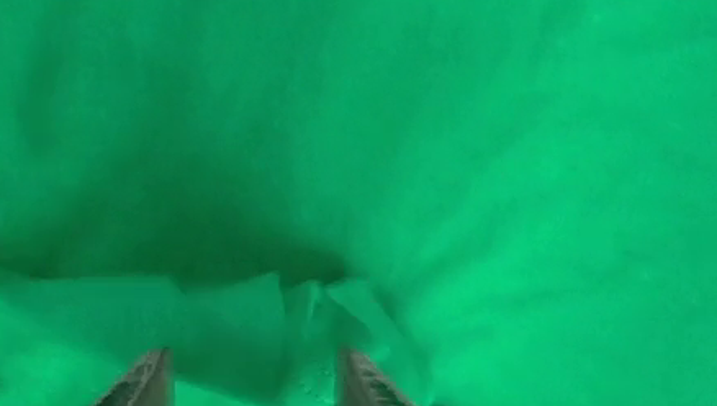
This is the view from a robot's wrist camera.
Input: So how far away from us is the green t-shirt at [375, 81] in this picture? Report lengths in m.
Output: 0.233 meters
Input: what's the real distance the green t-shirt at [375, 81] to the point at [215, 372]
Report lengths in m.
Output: 0.109 meters
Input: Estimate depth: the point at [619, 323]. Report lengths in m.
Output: 0.303 meters
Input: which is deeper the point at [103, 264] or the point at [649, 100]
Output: the point at [649, 100]
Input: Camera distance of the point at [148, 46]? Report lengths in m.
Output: 0.203 meters
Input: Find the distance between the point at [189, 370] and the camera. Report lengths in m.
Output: 0.230 meters
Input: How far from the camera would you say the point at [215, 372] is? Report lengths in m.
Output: 0.233 meters
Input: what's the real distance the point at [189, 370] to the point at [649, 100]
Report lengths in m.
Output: 0.191 meters
